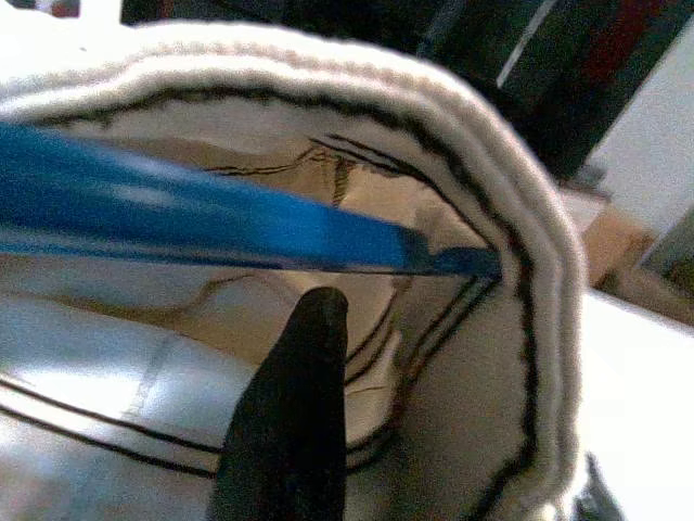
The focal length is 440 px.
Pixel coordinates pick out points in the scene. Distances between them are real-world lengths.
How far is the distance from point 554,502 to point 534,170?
1.73 inches

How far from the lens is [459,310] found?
0.254 ft

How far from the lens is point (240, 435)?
6.3 cm

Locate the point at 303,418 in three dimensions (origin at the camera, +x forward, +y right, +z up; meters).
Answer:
(0.064, -0.006, -0.024)

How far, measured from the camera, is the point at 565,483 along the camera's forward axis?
5.7 centimetres

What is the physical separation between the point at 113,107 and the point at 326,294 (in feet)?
0.18

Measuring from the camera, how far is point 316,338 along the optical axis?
0.258 feet

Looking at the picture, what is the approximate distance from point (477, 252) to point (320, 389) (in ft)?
0.11

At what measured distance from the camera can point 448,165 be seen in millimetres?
58

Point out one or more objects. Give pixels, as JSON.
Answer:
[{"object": "blue hanger bar", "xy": [217, 221]}, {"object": "stitched waistband", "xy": [509, 229]}]

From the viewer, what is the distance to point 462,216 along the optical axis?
6.3 centimetres

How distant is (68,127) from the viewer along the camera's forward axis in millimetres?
55

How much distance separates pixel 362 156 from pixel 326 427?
4.1cm

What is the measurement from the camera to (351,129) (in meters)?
0.06

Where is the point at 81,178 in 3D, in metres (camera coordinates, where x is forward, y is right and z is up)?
(0.044, -0.027, 0.008)
